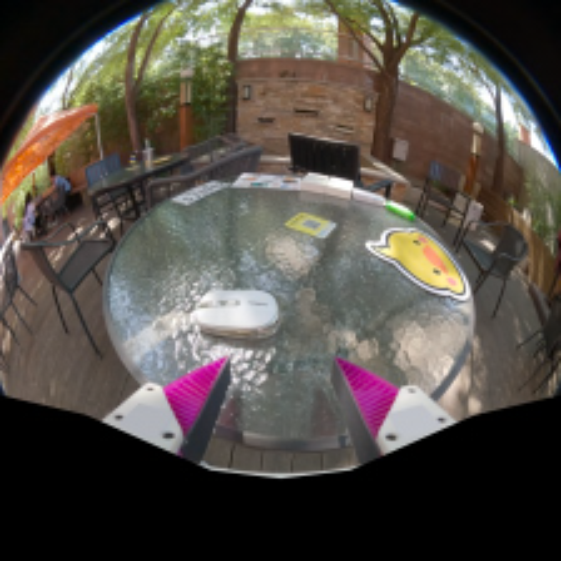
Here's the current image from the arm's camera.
distance point x=259, y=452 to point x=209, y=236 (mm) ... 811
deeper object, point x=349, y=111 vs point x=111, y=216 ... point x=349, y=111
depth to point x=259, y=452 (mm) ... 660
farther-by point x=111, y=246 vs point x=209, y=236 (mm) ... 526
farther-by point x=149, y=191 vs point x=261, y=439 (mm) ... 671
d(point x=111, y=246, point x=111, y=216) (mm) ... 1939
